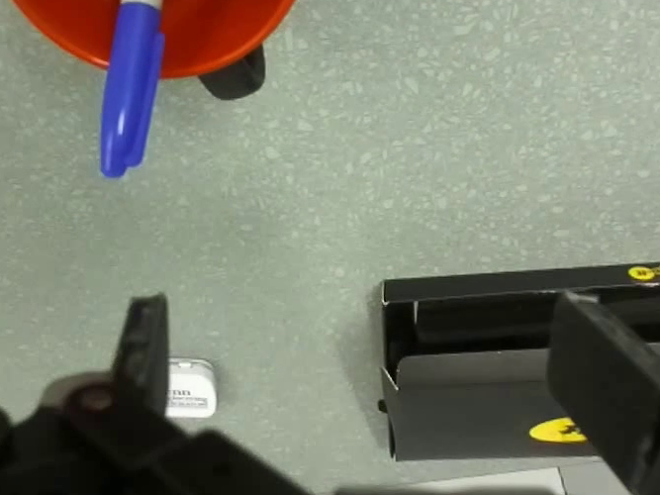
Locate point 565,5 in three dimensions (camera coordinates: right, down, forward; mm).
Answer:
(91, -95, 302)

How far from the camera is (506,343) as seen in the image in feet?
1.291

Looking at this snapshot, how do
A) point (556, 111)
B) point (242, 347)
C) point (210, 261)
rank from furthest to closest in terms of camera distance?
point (242, 347) → point (210, 261) → point (556, 111)

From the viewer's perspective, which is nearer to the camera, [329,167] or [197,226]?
[329,167]

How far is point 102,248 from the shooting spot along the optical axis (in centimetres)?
38.8

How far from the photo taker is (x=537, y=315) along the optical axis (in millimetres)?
394

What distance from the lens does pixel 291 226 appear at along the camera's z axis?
38.0 centimetres

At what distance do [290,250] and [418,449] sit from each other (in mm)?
158

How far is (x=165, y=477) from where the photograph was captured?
0.291ft

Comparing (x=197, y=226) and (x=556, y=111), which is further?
(x=197, y=226)

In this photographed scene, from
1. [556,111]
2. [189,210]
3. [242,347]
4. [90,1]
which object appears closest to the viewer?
[90,1]

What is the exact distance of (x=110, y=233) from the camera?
380 millimetres

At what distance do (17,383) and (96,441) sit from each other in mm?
420

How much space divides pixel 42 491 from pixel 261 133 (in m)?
0.248

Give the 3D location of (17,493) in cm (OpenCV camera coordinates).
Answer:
(-4.7, 3.7, 10.5)

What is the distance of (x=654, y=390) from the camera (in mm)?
135

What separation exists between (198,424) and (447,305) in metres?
0.209

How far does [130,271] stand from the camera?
1.317 ft

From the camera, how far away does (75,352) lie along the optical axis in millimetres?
454

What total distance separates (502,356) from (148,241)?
19.0 centimetres

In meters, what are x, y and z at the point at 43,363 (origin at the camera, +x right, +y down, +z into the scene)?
(-0.190, 0.078, 0.460)

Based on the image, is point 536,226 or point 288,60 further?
point 536,226

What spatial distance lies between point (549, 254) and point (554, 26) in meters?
0.132
